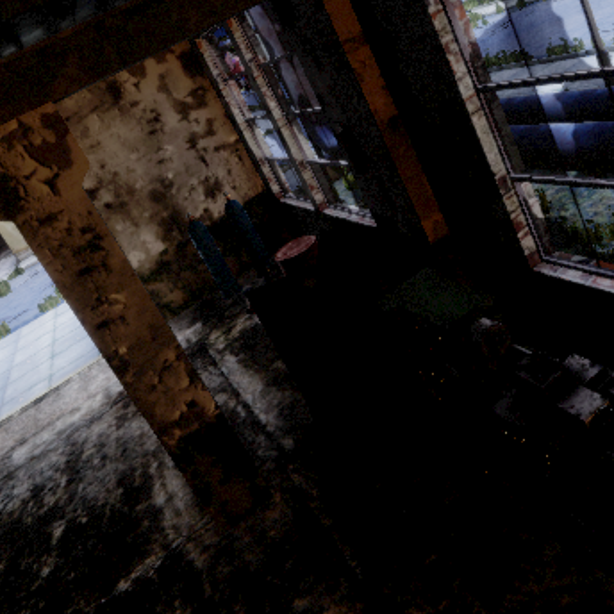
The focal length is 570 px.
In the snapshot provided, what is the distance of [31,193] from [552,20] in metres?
20.2

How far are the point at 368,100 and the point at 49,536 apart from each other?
5798mm

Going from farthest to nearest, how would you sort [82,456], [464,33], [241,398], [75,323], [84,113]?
[75,323], [84,113], [82,456], [241,398], [464,33]

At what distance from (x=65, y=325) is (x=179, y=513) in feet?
30.1

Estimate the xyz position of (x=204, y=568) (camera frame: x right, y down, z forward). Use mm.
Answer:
(-881, 2144, 5345)

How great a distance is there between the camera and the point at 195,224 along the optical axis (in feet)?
31.8

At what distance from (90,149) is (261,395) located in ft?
17.4

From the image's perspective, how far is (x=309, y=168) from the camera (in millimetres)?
8338

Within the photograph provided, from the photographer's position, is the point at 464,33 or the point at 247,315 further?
the point at 247,315

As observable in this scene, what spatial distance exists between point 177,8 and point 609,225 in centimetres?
528

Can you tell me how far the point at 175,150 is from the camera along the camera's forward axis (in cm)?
985

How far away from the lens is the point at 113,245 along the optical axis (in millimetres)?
4458

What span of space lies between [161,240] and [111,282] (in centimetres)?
586

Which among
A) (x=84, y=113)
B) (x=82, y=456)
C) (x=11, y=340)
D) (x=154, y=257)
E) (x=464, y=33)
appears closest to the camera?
(x=464, y=33)

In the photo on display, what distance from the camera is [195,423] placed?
5.15 metres

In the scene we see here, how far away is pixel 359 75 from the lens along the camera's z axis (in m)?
4.82

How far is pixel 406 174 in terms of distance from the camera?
5267mm

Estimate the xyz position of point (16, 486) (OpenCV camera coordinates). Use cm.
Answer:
(-386, 228, 810)

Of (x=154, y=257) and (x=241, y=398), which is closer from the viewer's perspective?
(x=241, y=398)

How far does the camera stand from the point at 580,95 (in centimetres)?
728

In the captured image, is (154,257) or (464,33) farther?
(154,257)

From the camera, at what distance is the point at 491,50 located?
18886 mm

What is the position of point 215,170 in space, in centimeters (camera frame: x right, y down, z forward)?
(-170, -257, 1021)
